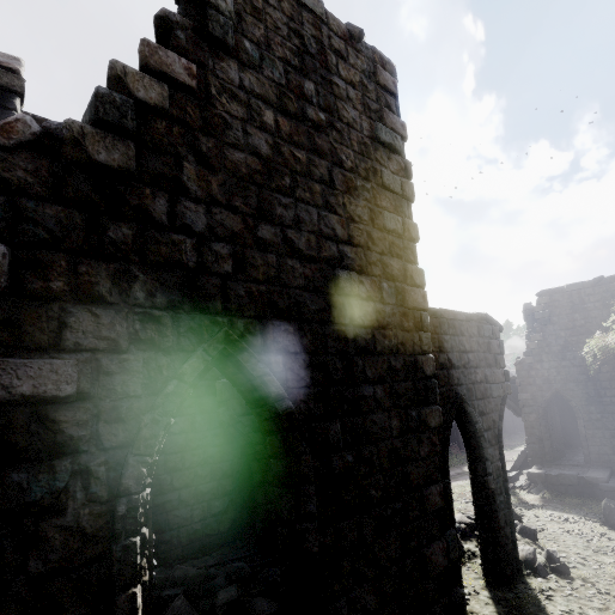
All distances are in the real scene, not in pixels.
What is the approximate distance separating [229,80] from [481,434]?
9.21 meters

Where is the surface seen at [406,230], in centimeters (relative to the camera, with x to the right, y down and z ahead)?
(176, -135, 684)

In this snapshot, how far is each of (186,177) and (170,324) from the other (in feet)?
5.33

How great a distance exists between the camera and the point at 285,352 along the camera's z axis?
459 centimetres

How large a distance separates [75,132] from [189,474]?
7.76m

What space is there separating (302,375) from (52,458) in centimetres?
260

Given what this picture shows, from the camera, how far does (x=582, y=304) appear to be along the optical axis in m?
20.4

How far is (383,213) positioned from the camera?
257 inches

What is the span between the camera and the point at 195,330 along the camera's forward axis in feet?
12.8

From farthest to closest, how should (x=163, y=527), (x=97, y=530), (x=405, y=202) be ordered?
1. (x=163, y=527)
2. (x=405, y=202)
3. (x=97, y=530)

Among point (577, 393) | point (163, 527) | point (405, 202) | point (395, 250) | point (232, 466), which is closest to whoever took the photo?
point (395, 250)

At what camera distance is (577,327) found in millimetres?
20395

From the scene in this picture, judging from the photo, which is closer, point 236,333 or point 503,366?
point 236,333

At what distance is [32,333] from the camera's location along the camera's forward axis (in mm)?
3047

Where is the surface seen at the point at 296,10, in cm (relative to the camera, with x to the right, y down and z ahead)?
(-16, -450, 613)

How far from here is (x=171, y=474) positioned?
8.70m

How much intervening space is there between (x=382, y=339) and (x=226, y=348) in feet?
8.82

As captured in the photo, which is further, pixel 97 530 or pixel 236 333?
pixel 236 333

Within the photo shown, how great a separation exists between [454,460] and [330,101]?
2872cm

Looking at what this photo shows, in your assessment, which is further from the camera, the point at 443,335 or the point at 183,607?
the point at 443,335

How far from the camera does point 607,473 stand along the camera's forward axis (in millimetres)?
17512

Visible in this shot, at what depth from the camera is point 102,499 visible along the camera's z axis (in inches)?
121

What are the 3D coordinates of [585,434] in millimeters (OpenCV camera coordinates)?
(14792, 6790, 19429)
